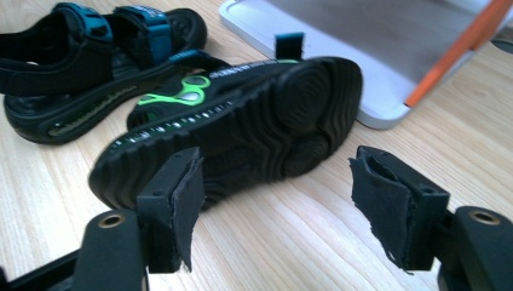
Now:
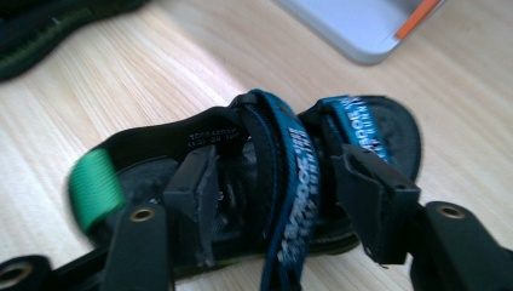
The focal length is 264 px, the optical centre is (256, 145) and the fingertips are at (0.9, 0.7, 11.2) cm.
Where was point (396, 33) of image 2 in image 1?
[404, 101]
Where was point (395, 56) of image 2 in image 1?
[407, 121]
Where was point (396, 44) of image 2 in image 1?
[407, 111]
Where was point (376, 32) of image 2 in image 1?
[386, 100]
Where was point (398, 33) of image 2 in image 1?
[406, 102]
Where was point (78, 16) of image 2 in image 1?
[126, 91]
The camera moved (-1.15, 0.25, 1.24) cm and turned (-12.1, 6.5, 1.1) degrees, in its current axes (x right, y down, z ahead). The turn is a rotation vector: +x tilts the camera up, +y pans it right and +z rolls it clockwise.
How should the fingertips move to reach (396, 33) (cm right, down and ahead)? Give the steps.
In image 1: (404, 101)
Lens distortion: small
With the camera's turn undone = (404, 101) rotated by (12.1, -6.5, -1.1) degrees = (373, 42)
Parallax in x = 373 - 396 = -23 px
Pixels from centre = 373 - 256 = 117 px
Depth = (focal length * move right - pixels from centre * move ahead) / parallax = (264 * (-1.15) - 117 * 1.24) / (-23) = (-303.6 - 145.08) / (-23) = -448.68 / (-23) = 19.5 cm
Right of the camera ~ 10.5 cm
Down from the camera ~ -8.3 cm
From the fingertips = (right, down, depth) - fingertips = (10.5, -8.3, 19.5) - (0.9, 0.7, 11.2) = (9.6, -9.0, 8.3) cm
Would closing now pinch that exact spot? no
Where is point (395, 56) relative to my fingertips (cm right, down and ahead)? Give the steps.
In image 1: (407, 121)
Lens distortion: small
With the camera's turn undone = (407, 121) rotated by (12.1, -6.5, -1.1) degrees = (374, 63)
Parallax in x = 374 - 395 = -21 px
Pixels from centre = 374 - 256 = 118 px
Depth = (focal length * move right - pixels from centre * move ahead) / parallax = (264 * (-1.15) - 118 * 1.24) / (-21) = (-303.6 - 146.32) / (-21) = -449.92 / (-21) = 21.4 cm
Right of the camera ~ 11.4 cm
Down from the camera ~ -7.3 cm
From the fingertips = (right, down, depth) - fingertips = (11.4, -7.3, 21.4) - (0.9, 0.7, 11.2) = (10.5, -8.0, 10.2) cm
Would closing now pinch that exact spot? no
